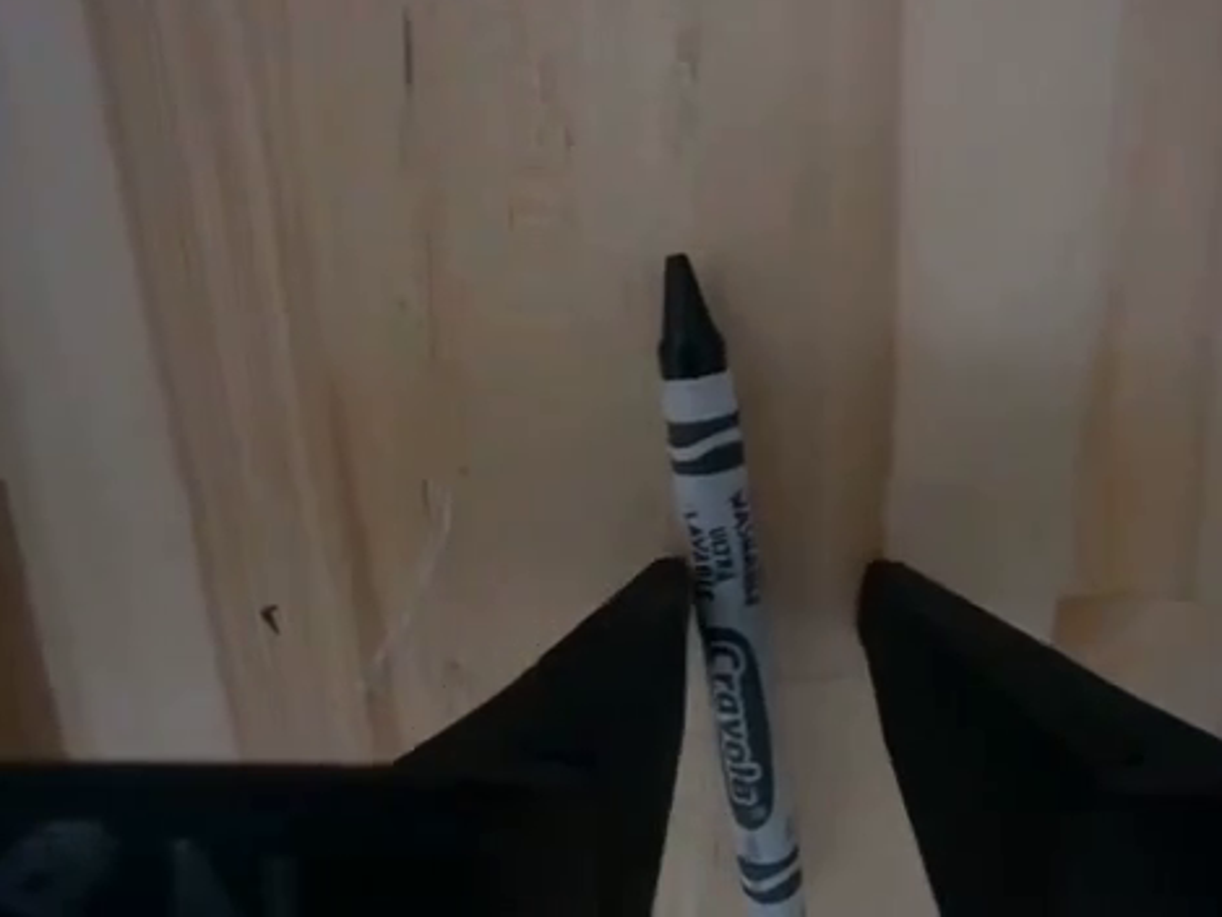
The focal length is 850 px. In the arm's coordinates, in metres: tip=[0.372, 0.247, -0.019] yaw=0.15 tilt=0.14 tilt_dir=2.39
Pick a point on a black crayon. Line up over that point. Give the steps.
Black crayon: pixel (704, 475)
Going straight down, the gripper lands at: (790, 603)
Offset right in the picture: about -0.007 m
Offset up in the picture: about 0.024 m
Picture right, in the arm's axes = (cos(yaw), sin(yaw)) = (cos(0.15), sin(0.15)) = (0.989, 0.149)
Picture up, in the arm's axes = (-sin(yaw), cos(yaw)) = (-0.149, 0.989)
Move = offset right * picture right + offset up * picture up = -0.007 * (0.989, 0.149) + 0.024 * (-0.149, 0.989) = (-0.010, 0.023) m
Target = tip + move = (0.372, 0.247) + (-0.010, 0.023) = (0.362, 0.270) m
Distance to move = sqrt((-0.010)^2 + 0.023^2) = 0.025 m
Lined up before the move (within 0.02 m)? 0.025 >= 0.02, so no
